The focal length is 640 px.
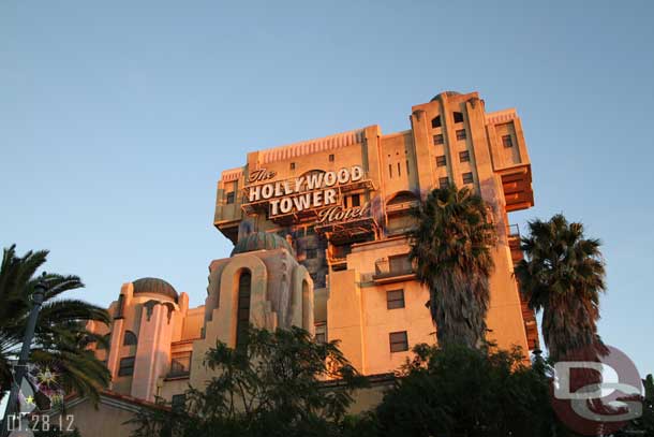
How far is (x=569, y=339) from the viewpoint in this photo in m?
26.5

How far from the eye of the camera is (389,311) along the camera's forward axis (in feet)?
160

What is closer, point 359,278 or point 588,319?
point 588,319

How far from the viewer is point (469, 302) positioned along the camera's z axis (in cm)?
2692

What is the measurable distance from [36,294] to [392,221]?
48.8m

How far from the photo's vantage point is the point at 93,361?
24922 millimetres

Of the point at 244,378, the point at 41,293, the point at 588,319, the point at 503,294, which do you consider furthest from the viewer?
the point at 503,294

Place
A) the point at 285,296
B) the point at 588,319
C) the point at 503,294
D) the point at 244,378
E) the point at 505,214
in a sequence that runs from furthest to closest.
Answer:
the point at 505,214
the point at 503,294
the point at 285,296
the point at 588,319
the point at 244,378

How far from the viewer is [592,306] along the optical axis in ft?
91.6

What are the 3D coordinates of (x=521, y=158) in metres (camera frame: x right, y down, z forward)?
(19.08, -5.89, 63.16)

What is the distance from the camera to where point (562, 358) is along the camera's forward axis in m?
25.8

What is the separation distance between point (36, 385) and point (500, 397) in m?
17.1

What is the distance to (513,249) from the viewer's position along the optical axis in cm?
6009

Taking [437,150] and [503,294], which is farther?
[437,150]

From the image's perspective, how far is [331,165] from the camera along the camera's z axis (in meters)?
69.8

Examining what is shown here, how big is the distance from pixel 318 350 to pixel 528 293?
11.3m

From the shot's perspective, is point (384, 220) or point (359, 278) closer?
point (359, 278)

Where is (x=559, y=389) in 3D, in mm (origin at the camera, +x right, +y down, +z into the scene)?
(8112, 5958, 22516)

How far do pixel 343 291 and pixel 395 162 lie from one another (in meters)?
21.8

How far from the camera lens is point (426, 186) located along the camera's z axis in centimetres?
6450

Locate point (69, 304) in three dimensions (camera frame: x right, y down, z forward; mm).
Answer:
(-10093, 3357, 25219)

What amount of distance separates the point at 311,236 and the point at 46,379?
142ft

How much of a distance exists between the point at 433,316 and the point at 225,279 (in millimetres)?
16182
